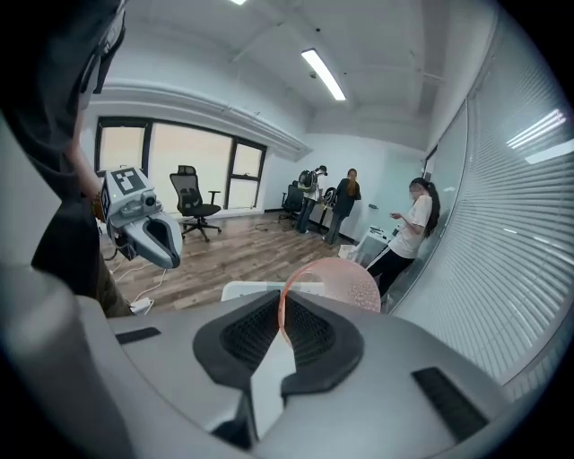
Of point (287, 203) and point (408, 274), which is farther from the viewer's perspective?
point (287, 203)

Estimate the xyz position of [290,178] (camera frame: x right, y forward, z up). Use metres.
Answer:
(0.105, 4.042, 1.465)

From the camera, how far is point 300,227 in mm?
3035

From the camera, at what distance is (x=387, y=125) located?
225.3 cm

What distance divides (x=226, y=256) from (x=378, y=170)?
3.49 metres

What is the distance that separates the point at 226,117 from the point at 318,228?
3326 mm

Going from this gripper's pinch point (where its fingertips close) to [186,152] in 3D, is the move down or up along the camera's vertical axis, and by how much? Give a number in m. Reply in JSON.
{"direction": "up", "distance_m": 1.459}

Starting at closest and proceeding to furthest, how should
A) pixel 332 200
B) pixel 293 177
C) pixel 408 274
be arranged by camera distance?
1. pixel 408 274
2. pixel 332 200
3. pixel 293 177

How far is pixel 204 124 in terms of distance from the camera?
6.088 ft

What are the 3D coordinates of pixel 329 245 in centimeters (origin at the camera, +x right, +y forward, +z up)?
(93.1, 283.6, -41.7)

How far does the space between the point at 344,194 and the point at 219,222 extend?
2.62m

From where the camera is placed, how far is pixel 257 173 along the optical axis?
3459 mm

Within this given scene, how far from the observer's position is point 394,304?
1.12 metres

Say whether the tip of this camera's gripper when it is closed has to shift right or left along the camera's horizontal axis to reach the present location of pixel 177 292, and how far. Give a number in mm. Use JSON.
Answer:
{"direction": "left", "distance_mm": 1056}

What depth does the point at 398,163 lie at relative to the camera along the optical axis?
2.30m

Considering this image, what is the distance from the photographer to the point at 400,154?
2241 mm

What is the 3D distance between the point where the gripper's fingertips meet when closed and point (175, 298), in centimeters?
147.7

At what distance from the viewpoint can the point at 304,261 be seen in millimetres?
2081

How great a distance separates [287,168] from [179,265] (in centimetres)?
355.4

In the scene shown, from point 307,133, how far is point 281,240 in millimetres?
3294

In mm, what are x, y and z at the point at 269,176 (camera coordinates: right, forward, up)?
(-464, 3491, 1347)

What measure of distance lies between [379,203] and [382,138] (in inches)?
61.24

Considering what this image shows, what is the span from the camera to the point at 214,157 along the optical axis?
2.49 metres

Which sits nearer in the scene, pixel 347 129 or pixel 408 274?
pixel 408 274

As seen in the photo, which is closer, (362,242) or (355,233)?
(362,242)

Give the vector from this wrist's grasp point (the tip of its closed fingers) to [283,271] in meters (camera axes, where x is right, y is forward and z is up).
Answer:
(-0.032, 1.658, -0.557)

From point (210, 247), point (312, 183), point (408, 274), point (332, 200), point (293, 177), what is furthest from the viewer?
point (293, 177)
